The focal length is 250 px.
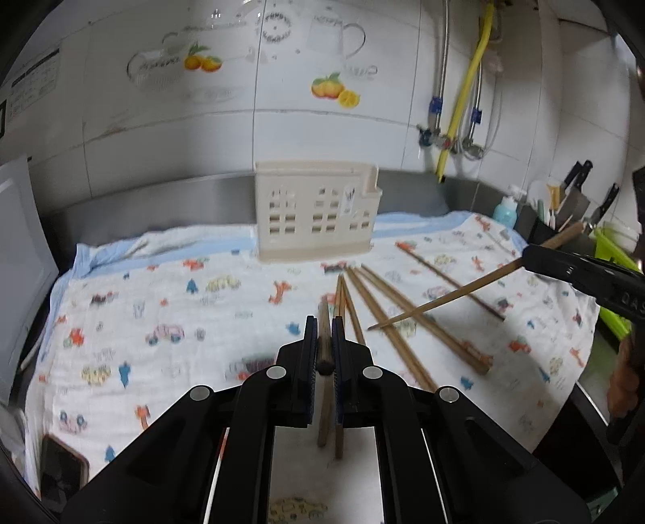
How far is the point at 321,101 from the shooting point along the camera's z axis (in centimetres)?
38.7

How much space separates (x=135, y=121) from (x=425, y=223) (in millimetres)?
645

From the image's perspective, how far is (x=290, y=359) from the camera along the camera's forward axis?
91 mm

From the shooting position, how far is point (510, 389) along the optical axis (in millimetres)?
205

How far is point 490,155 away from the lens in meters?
0.579

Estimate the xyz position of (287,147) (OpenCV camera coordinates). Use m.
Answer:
(-0.069, -0.206, 0.417)

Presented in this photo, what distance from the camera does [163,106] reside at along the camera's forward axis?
284mm

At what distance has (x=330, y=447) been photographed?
166 millimetres

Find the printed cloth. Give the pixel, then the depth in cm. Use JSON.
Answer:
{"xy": [161, 323], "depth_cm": 24.9}

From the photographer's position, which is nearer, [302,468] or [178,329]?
[302,468]

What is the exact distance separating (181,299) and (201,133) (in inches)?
10.71

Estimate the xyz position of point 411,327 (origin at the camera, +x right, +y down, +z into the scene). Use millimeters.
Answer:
(108, 84, 289)

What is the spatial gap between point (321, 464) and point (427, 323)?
8.27 inches

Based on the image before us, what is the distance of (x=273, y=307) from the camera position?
0.299 meters

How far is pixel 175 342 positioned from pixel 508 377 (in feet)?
1.309

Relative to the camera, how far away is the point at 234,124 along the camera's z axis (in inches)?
14.03

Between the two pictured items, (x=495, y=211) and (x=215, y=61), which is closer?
(x=215, y=61)

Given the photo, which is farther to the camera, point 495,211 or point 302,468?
point 495,211
